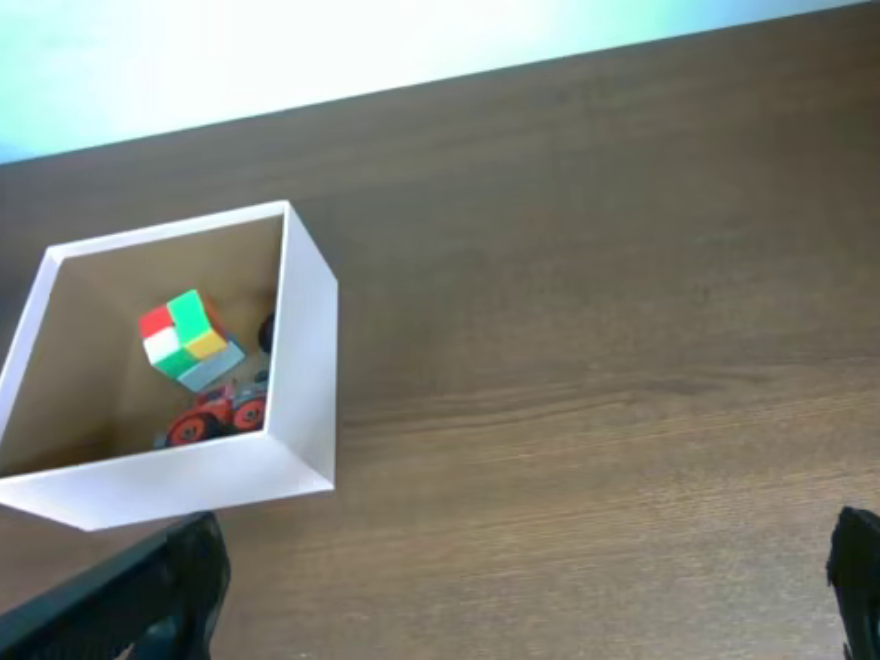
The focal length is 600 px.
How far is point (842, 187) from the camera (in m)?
0.508
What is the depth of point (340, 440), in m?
0.439
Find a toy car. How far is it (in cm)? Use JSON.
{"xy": [228, 411], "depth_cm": 40.8}
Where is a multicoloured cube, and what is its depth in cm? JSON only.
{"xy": [182, 336], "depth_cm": 44.7}
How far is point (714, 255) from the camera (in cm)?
48.6
